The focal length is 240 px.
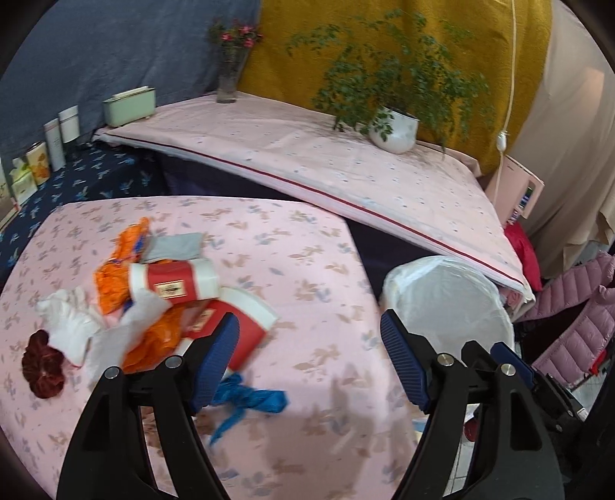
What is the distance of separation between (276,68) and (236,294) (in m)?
1.097

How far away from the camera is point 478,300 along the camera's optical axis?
34.1 centimetres

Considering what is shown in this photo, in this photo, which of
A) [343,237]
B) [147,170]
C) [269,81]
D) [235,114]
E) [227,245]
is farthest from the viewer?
[269,81]

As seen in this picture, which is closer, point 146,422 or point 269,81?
point 146,422

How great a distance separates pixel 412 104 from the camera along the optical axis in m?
0.632

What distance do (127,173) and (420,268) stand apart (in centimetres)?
77.8

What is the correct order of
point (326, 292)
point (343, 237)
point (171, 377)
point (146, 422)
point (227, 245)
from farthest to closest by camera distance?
1. point (343, 237)
2. point (227, 245)
3. point (326, 292)
4. point (146, 422)
5. point (171, 377)

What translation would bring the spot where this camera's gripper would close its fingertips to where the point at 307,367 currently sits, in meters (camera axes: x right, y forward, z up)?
(-0.001, 0.088, -0.084)

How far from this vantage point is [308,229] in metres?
0.380

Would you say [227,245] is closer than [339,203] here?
Yes

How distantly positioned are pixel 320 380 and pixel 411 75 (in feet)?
2.449

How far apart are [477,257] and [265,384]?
41.5cm

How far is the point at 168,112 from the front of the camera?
0.675 meters

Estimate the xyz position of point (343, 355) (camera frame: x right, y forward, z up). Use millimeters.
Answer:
(37, 234, -113)

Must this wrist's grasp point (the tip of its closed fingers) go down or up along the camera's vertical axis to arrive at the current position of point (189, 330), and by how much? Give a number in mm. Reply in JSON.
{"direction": "down", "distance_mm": 40}

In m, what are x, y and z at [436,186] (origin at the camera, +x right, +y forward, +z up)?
(0.353, 0.571, 0.175)

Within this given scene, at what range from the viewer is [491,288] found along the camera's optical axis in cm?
32.1

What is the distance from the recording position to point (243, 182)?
0.464 m

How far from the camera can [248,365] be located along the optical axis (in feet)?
0.684

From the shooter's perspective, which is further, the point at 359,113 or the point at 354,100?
the point at 359,113

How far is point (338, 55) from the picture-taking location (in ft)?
2.353

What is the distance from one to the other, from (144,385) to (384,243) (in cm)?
44.5

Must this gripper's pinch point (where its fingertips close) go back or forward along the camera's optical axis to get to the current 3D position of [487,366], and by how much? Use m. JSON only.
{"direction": "back", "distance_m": 0.025}

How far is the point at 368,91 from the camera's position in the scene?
555 mm

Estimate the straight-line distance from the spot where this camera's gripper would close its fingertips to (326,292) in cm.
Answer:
16.4

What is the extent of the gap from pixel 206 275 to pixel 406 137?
700 mm

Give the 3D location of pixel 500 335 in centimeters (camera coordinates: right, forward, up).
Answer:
(32.3, 28.0, -14.4)
